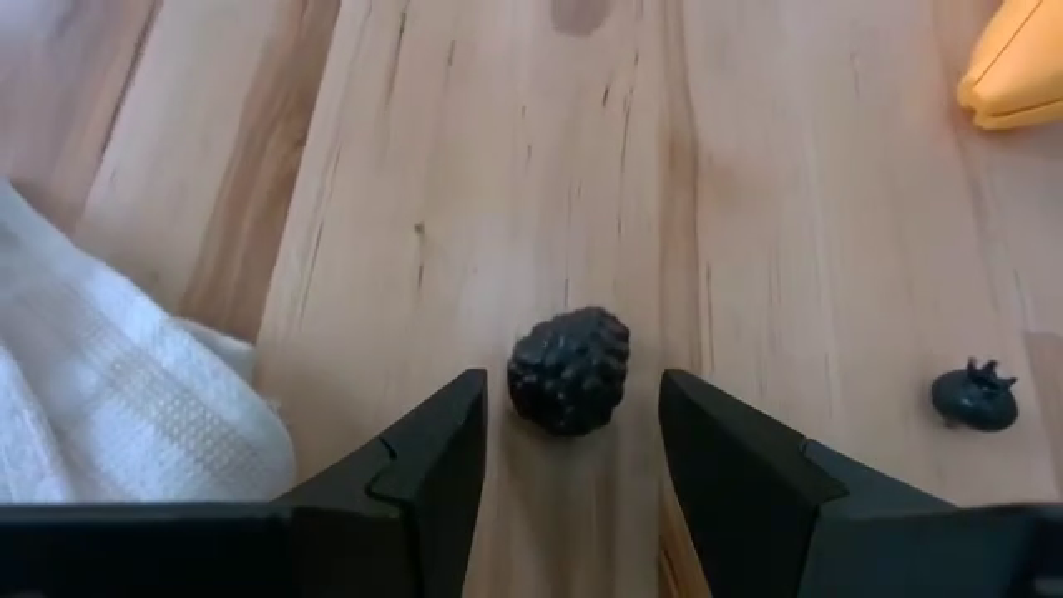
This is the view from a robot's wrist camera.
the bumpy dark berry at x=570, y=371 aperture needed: 2.4cm
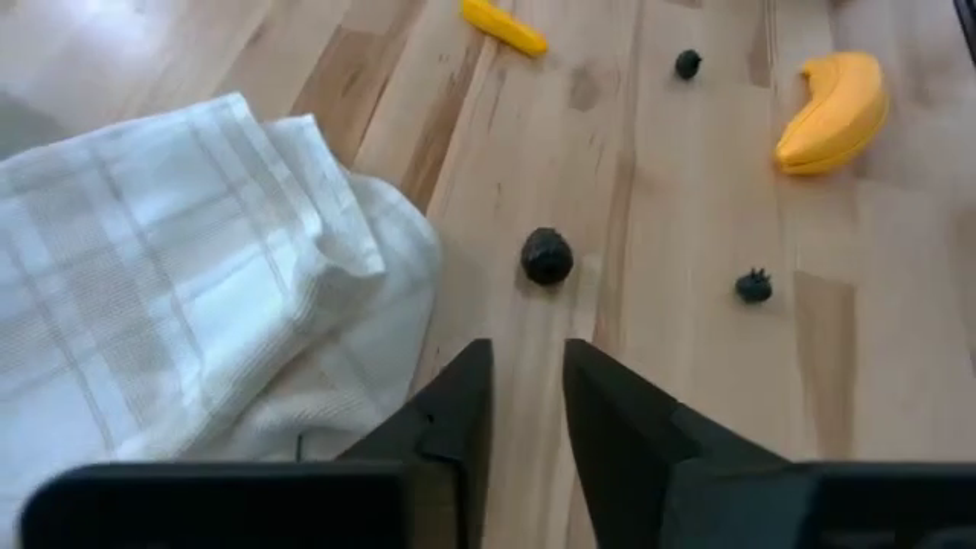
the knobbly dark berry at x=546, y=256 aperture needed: 2.3cm
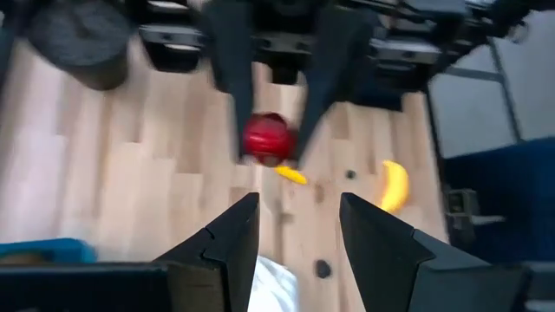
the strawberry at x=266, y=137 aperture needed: 2.2cm
